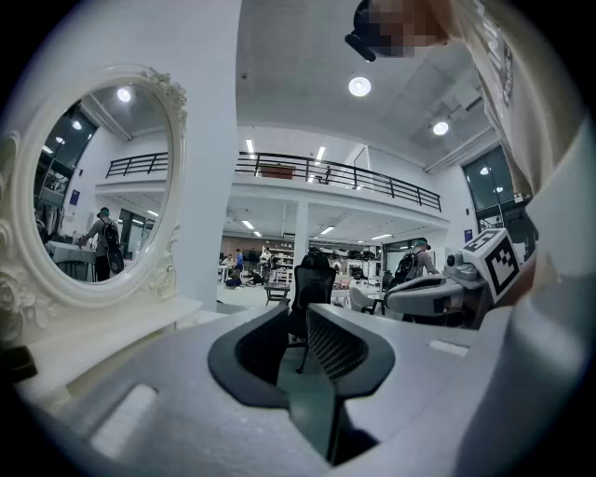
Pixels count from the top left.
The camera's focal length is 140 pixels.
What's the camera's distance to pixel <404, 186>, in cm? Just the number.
386.7
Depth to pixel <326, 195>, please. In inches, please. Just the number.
128.9
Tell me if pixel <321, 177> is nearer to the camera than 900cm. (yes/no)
Yes
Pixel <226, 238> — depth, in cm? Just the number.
547.7
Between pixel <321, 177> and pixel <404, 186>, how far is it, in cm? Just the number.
294.8
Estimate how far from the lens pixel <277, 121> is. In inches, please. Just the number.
134.3
